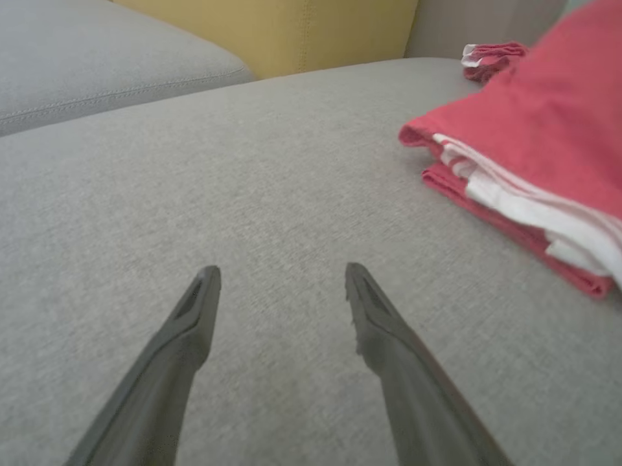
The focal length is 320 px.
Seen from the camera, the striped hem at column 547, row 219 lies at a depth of 16 centimetres.
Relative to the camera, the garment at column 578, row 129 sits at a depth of 19 centimetres.
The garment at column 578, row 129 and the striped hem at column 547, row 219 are 6 centimetres apart.
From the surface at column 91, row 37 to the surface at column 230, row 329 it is 65 centimetres.
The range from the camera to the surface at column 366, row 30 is 58 centimetres.
